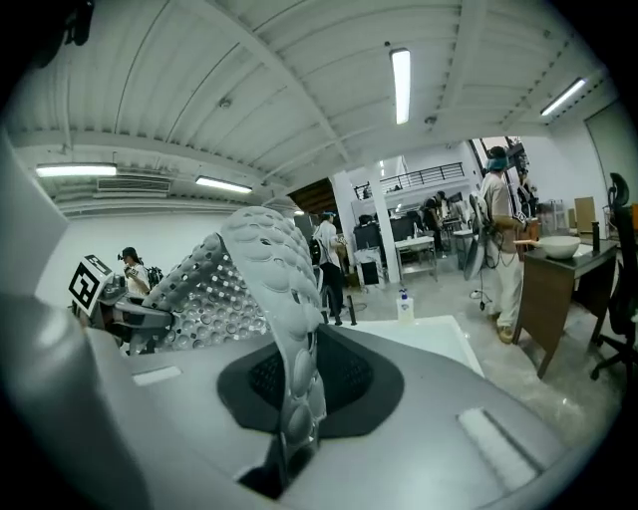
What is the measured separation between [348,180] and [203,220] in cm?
373.6

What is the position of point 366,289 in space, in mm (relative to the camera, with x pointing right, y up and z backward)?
(917, -727, -2696)

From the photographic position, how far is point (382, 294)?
2.442 meters

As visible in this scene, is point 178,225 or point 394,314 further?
point 178,225

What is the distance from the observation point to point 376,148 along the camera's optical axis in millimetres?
2608

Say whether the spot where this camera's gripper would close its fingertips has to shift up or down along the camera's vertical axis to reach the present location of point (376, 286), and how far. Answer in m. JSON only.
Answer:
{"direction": "down", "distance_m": 0.610}

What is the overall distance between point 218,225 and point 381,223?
11.856 feet

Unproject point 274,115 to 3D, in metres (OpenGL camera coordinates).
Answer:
(-0.545, 1.734, -1.494)

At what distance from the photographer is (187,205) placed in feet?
7.640

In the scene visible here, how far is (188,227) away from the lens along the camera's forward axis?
2.564 meters

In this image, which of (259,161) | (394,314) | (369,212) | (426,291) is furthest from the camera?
(369,212)

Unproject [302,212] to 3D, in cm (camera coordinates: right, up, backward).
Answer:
(-47.7, 122.3, -472.8)

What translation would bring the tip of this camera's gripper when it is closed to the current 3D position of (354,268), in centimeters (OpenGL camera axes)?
(83.6, -34.6, -319.4)

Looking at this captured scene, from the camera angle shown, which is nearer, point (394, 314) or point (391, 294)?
point (394, 314)

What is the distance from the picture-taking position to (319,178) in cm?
319.2

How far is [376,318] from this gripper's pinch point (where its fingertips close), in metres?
2.064

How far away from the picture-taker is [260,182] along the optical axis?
9.091 ft

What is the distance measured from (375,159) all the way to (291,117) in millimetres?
1849

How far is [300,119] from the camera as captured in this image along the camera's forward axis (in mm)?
1672

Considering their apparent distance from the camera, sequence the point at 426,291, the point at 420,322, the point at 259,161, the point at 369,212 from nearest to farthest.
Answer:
the point at 420,322
the point at 426,291
the point at 259,161
the point at 369,212

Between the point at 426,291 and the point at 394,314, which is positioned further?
the point at 426,291

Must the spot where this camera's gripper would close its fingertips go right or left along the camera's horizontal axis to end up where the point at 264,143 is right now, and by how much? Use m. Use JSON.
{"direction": "left", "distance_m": 0.819}

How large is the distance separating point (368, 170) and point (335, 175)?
87.8 cm

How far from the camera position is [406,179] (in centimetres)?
350.0

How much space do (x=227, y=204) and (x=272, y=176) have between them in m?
1.262

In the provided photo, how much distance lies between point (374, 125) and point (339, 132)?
59.8 centimetres

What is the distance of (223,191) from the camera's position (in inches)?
113.27
